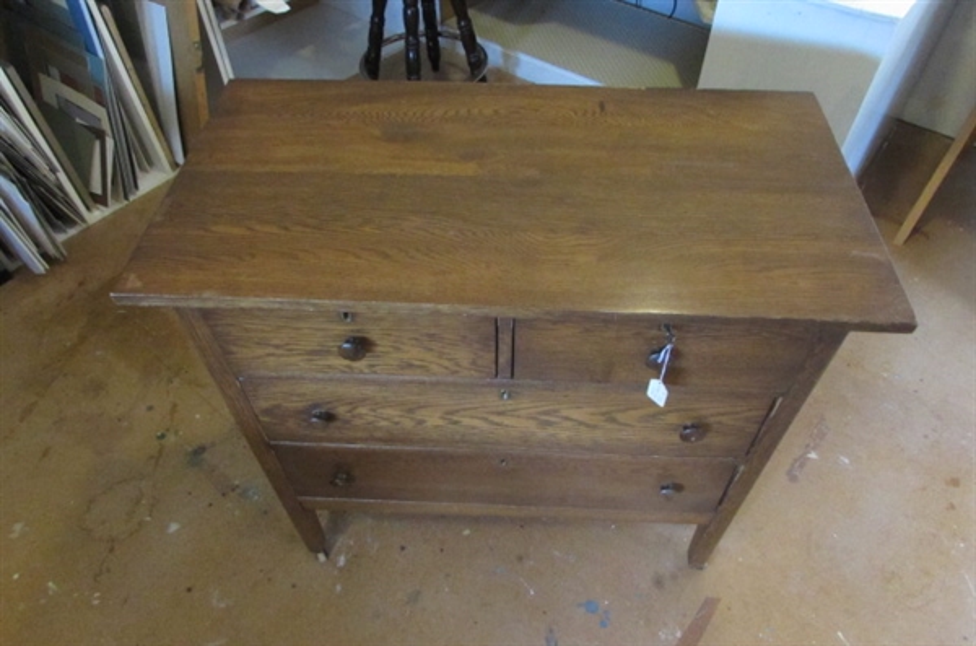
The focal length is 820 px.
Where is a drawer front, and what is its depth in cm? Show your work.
Location: (506, 417)
Edge pixels: (252, 402), (760, 422)
Size in pixels = √((760 − 252)² + (422 − 402)²) = 508 px
Actual size ≈ 87.2 cm
Distance = focal length × actual size ÷ size in pixels = 820 × 87.2 ÷ 508 = 140.8 cm
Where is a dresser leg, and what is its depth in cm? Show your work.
Location: (765, 446)
Edge pixels: (690, 565), (836, 329)
Size in pixels = √((836 − 690)² + (565 − 329)²) = 278 px
Actual size ≈ 48.1 cm
Distance = focal length × actual size ÷ size in pixels = 820 × 48.1 ÷ 278 = 141.9 cm
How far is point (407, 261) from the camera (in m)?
1.21
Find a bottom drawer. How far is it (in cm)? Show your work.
Location: (508, 480)
Edge pixels: (287, 471), (723, 487)
Size in pixels = √((723 − 287)² + (487 − 471)²) = 436 px
Actual size ≈ 84.4 cm
Distance = focal length × actual size ÷ size in pixels = 820 × 84.4 ÷ 436 = 158.7 cm
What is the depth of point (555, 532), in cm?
189.6
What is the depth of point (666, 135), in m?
1.44
